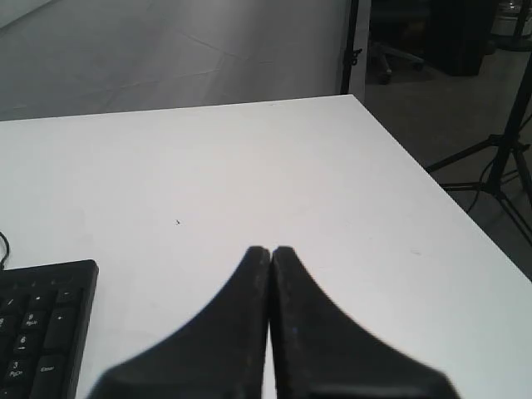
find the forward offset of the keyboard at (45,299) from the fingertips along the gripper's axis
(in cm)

15

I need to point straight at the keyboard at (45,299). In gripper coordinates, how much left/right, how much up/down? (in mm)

left 156, down 107

